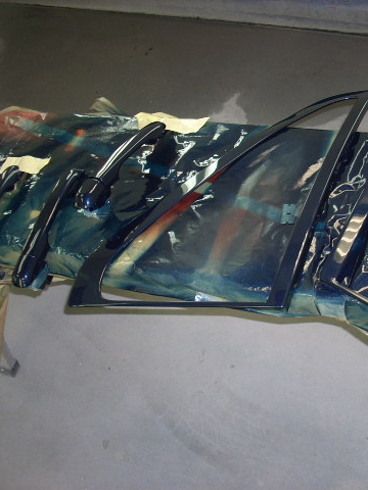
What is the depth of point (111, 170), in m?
1.199
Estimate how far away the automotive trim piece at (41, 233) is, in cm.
113.8
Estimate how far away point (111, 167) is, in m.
1.199
